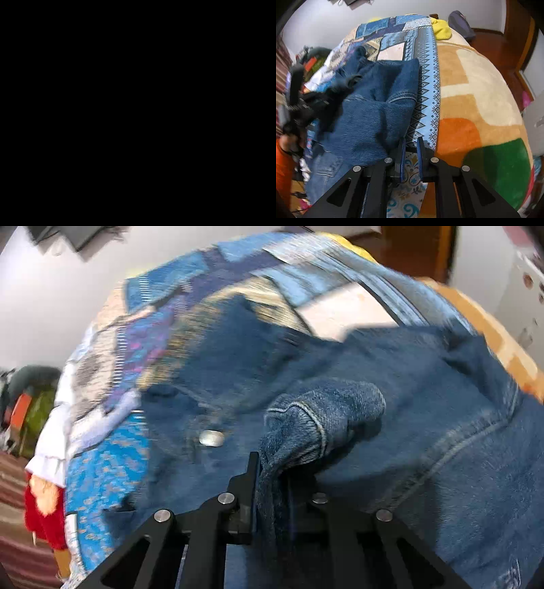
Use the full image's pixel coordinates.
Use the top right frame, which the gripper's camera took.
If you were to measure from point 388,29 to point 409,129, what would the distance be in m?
0.507

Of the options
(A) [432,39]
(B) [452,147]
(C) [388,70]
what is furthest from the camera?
(A) [432,39]

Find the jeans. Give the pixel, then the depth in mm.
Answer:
(376,109), 116 mm

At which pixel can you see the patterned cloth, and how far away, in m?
(427, 94), 0.162 m

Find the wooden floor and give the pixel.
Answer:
(494, 45)

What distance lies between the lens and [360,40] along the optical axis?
50.3 cm

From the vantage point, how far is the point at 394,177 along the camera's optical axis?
0.204 feet

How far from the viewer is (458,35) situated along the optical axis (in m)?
0.347

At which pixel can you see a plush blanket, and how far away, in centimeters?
(469, 83), 14.5 centimeters

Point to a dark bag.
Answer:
(460,23)

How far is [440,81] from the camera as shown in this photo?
16.2cm

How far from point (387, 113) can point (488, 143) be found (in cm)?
14.3

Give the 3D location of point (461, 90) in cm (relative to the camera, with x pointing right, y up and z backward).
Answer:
(7.8, 3.6, -14.6)

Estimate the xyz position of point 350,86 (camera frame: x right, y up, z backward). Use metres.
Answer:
(-0.122, 0.053, -0.177)

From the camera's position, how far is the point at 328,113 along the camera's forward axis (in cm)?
15.5

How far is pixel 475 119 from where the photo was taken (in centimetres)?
12.8

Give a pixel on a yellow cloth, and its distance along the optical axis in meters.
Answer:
(442,28), 0.288 meters

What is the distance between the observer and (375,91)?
0.463 feet

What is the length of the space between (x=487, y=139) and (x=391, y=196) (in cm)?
14.5

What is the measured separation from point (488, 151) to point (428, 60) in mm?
195

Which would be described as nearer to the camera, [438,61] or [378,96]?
[378,96]

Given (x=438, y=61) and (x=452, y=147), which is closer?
(x=452, y=147)

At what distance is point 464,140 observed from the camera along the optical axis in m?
0.123
